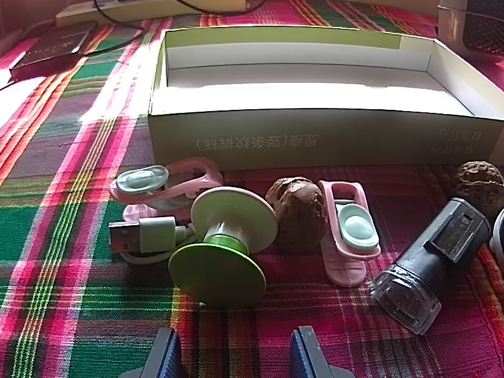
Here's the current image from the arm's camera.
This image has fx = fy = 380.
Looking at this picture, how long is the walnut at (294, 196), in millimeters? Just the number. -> 30
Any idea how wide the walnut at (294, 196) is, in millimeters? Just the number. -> 18
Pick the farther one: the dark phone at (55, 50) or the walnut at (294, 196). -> dark phone
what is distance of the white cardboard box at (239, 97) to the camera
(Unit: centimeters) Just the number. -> 24.5
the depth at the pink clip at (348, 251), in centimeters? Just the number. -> 13.0
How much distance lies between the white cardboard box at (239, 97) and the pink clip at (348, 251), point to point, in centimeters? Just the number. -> 15.9
